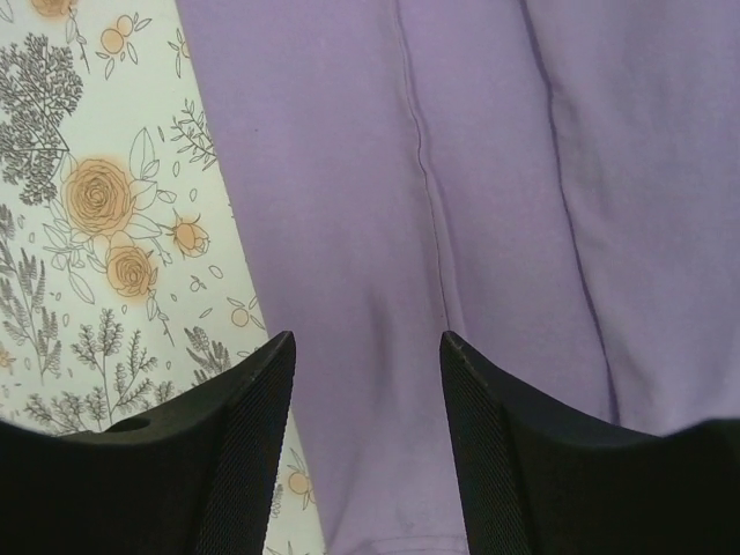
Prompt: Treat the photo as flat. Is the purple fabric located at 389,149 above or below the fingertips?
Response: The purple fabric located at 389,149 appears above the fingertips in the photo.

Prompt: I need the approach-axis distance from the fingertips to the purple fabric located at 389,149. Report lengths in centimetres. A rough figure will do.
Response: Depth-wise, along the approach, the purple fabric located at 389,149 lies in front of the fingers by 10 cm.

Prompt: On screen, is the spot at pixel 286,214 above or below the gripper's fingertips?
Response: In the image, the spot at pixel 286,214 is above the gripper's fingertips.

